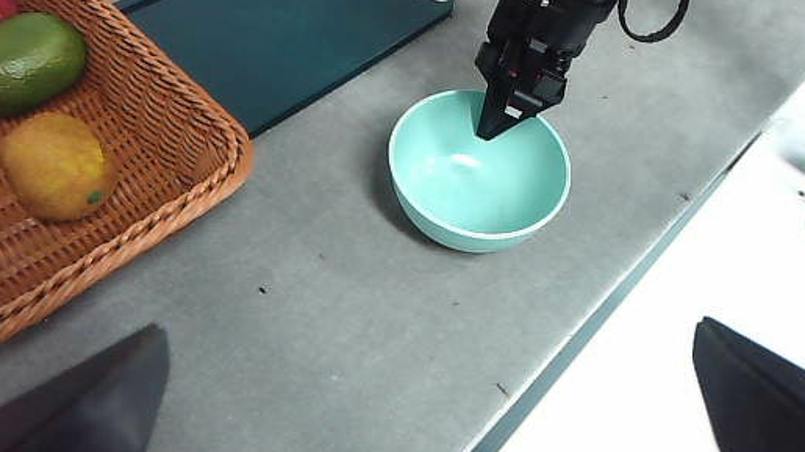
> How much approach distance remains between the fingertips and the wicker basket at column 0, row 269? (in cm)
25.8 centimeters or so.
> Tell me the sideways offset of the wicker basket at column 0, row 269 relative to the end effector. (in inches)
9.8 inches to the left, approximately.
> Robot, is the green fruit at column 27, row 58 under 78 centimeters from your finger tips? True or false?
True.
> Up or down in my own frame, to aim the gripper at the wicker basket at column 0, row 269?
It's down in the gripper's frame.
